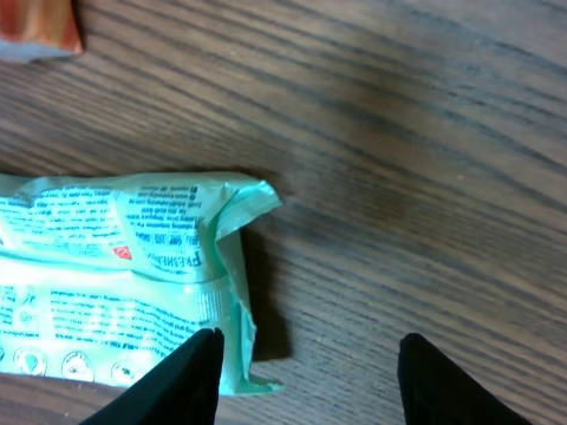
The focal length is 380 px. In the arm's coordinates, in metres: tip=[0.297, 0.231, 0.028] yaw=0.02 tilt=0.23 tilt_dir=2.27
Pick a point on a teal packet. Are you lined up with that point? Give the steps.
Teal packet: at (98, 263)
Where the gripper would land: (327, 288)
Offset right in the image ≈ -0.070 m
Offset up in the image ≈ 0.011 m
Image right, in the arm's axes = (cos(yaw), sin(yaw)) = (cos(0.02), sin(0.02)) = (1.000, 0.020)
Image up, in the arm's axes = (-sin(yaw), cos(yaw)) = (-0.020, 1.000)
Move = offset right * image right + offset up * image up = -0.070 * (1.000, 0.020) + 0.011 * (-0.020, 1.000) = (-0.070, 0.010) m
Target = tip + move = (0.297, 0.231) + (-0.070, 0.010) = (0.227, 0.241) m
Distance to move = sqrt((-0.070)^2 + 0.010^2) = 0.071 m
Lined up (within 0.02 m)? 0.071 >= 0.02, so no
